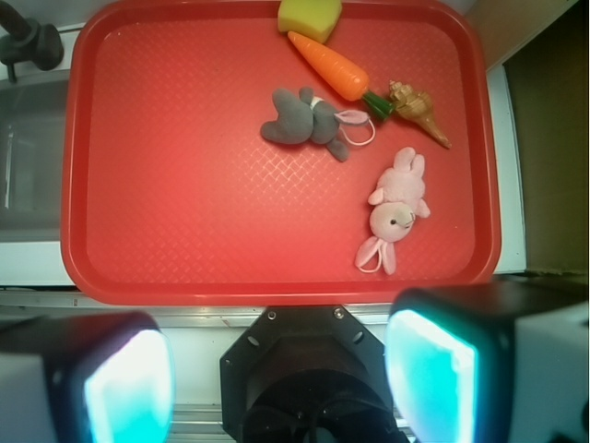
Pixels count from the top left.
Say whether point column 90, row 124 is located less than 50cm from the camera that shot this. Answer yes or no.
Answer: Yes
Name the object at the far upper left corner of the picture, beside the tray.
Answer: A dark faucet
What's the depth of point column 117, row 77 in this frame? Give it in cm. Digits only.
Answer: 29.5
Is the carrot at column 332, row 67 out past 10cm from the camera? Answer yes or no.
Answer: Yes
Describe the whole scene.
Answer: A red tray with rounded corners holds several small items, including two plush toys, a toy carrot, a yellow block and a tan shell-like object, mostly toward its right side. A grey sink with a dark tap is to the left, and a brown panel is to the right. Dark gripper parts with glowing cyan areas show along the bottom.
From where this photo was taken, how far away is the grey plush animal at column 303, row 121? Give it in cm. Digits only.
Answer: 24.8
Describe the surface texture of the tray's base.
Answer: The base has a fine, raised crisscross texture.
